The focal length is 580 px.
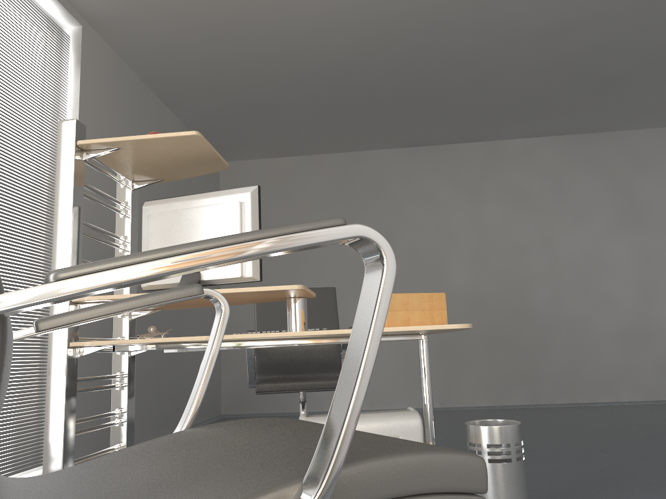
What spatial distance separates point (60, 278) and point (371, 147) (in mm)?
6421

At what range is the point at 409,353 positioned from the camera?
635 cm

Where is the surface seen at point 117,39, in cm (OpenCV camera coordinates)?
(-159, -154, 424)

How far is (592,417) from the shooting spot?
5.09m

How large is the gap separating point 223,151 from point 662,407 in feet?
17.4

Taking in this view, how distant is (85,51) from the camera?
396 cm

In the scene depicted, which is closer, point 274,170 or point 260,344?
point 260,344

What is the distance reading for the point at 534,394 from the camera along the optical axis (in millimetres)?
6132

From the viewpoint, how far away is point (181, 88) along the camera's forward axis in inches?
198

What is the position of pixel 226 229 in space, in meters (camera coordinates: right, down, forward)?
(-0.41, -0.08, 2.19)

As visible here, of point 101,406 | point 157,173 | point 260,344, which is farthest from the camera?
point 101,406

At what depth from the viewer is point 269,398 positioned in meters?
6.43

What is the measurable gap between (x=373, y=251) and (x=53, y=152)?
358 centimetres

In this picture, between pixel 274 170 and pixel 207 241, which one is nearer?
pixel 207 241

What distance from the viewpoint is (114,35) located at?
418 centimetres

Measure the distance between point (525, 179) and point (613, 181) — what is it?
95 centimetres

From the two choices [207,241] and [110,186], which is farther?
[110,186]

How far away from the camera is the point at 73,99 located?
3.85 m

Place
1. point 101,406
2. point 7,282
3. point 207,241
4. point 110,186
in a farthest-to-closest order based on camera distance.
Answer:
point 110,186, point 101,406, point 7,282, point 207,241

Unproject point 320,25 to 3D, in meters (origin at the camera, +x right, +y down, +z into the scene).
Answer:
(-0.09, -1.62, 4.16)

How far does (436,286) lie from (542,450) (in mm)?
2962

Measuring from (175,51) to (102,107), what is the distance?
2.38ft

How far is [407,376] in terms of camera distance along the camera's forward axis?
631 cm
